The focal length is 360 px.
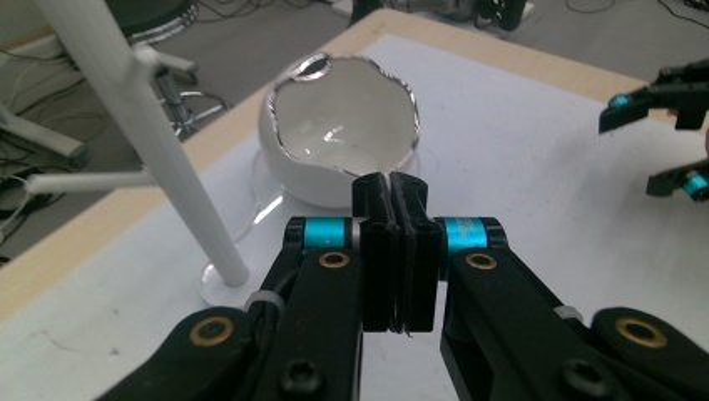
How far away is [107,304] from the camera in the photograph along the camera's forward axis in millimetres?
288

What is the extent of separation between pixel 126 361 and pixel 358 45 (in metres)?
0.501

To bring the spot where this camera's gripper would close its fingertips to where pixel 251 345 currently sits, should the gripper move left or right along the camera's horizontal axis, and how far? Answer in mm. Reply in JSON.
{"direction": "left", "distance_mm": 26}

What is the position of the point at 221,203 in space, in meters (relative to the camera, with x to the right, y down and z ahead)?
(-0.126, 0.002, 0.342)

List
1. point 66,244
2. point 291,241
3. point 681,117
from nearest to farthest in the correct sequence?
point 291,241
point 681,117
point 66,244

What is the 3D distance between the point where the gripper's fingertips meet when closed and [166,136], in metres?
0.126

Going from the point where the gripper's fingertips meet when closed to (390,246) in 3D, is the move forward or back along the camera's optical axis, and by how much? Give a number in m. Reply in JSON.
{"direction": "back", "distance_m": 0.031}

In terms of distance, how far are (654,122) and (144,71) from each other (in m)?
0.505

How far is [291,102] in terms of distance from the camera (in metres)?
0.302

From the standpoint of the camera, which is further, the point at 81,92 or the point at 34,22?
the point at 81,92

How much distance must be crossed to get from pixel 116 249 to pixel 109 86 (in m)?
0.227

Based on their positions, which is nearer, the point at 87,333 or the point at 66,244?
the point at 87,333

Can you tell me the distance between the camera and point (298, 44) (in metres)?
1.745

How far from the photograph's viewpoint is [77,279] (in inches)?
11.91

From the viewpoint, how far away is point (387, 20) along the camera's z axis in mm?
616

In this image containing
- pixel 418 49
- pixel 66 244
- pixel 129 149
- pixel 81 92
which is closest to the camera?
pixel 66 244

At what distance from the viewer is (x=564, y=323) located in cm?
5.7

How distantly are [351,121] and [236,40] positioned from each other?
1.696 meters

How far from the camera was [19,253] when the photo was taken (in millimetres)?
1067

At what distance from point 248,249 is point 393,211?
0.235 meters

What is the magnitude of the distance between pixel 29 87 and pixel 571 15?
2.588m

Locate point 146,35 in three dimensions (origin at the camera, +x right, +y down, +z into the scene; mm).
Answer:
(-493, -391, 852)

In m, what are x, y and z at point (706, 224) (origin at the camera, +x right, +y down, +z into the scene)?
(0.316, 0.022, 0.324)

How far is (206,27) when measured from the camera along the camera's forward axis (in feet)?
6.137

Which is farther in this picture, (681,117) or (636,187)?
(636,187)

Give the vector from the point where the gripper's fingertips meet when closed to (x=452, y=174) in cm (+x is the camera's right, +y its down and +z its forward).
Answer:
(8.9, -3.4, 25.4)

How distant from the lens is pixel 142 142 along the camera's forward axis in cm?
17.2
